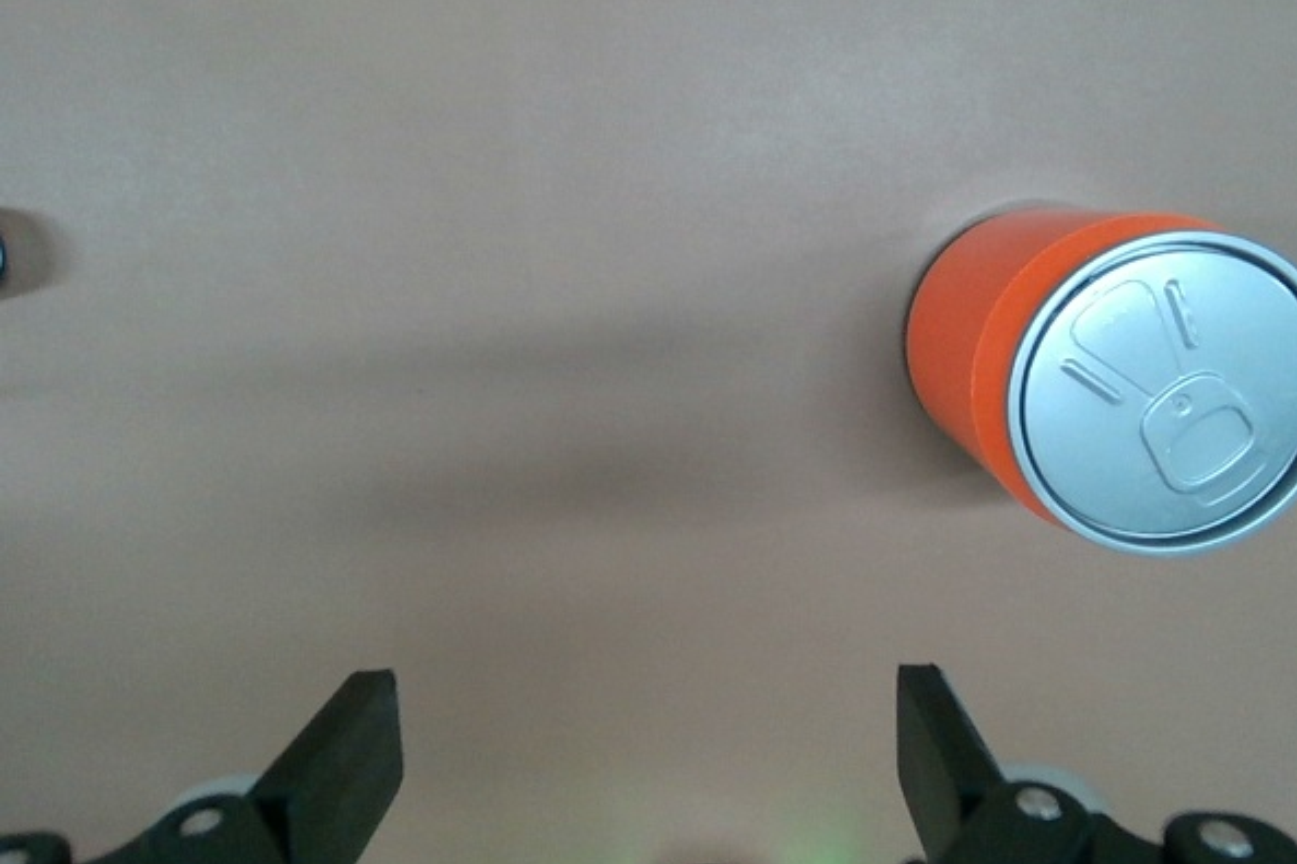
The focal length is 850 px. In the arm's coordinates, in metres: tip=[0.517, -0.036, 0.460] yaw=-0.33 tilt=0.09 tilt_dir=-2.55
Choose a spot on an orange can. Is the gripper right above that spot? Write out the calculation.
Orange can: pixel (1140, 368)
Where the gripper would land: (717, 336)
Error right in the image ≈ 0.213 m
Error up in the image ≈ 0.013 m (measured in the arm's xy plane; from this camera angle, the point appears below the landing spot)
Image right, in the arm's axes = (cos(yaw), sin(yaw)) = (cos(-0.33), sin(-0.33)) = (0.946, -0.324)
Image up, in the arm's axes = (-sin(yaw), cos(yaw)) = (0.324, 0.946)
Move = error right × image right + error up × image up = 0.213 × (0.946, -0.324) + 0.013 × (0.324, 0.946) = (0.206, -0.057) m
Goal = tip + move = (0.517, -0.036) + (0.206, -0.057) = (0.723, -0.093) m
Length of the move = √(0.206² + (-0.057)²) = 0.214 m
Lined up (within 0.02 m)? 0.214 ≥ 0.02, so no
